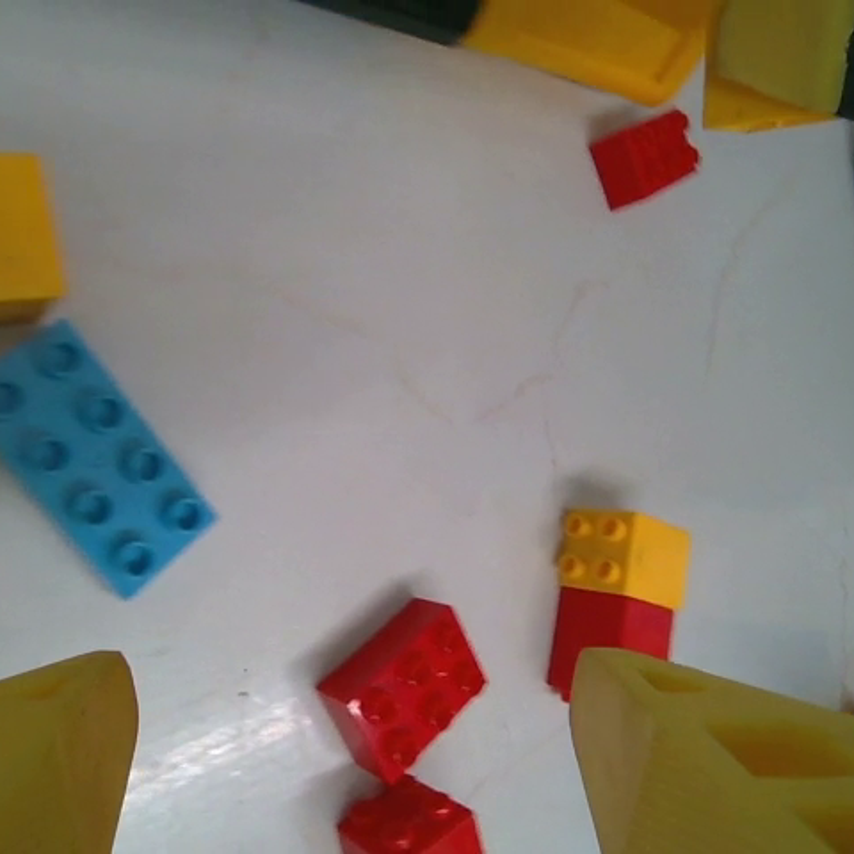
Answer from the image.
In a left-right mirrored copy of this photo, which side shows the blue lego seen at (45, 408), left or right? -> Right.
If a scanner read the photo column by column starting from the left, which would it reach first: the small red plastic brick seen at (413, 676) or the blue lego seen at (45, 408)? -> The blue lego.
Would a line sliding down from the top of the photo reach the red square lego seen at (595, 618) before the blue lego seen at (45, 408)? -> No.
Ranking the objects by how close they appear to the image's bottom edge, closest first, does the small red plastic brick seen at (413, 676) rank above the blue lego seen at (45, 408)? -> Yes.
Which way should I push the red square lego seen at (595, 618) to get it farther from the small red plastic brick seen at (413, 676): right or left, from the camera's view? -> Right.
If a torch held at the camera lights two identical objects, which ends up lit more strongly, the blue lego seen at (45, 408) or the red square lego seen at (595, 618)? -> The blue lego.
